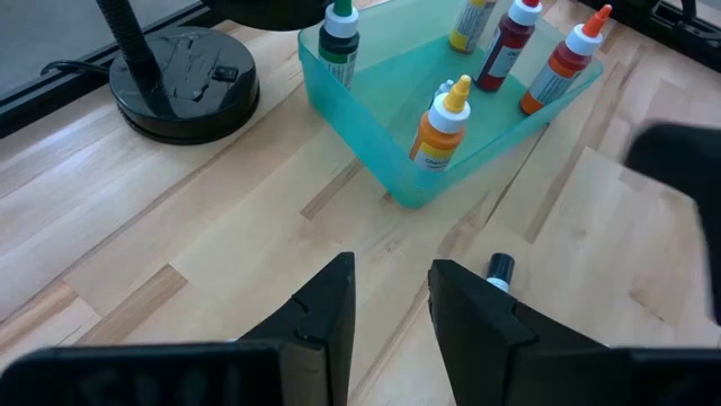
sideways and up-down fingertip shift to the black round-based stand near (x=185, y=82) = 0.17 m to the left and 0.05 m up
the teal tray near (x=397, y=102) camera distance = 0.38 m
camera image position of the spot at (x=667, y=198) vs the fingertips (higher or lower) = higher
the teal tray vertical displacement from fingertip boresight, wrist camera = 0.03 m up
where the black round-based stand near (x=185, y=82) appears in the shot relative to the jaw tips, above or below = above
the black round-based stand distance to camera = 0.32 m
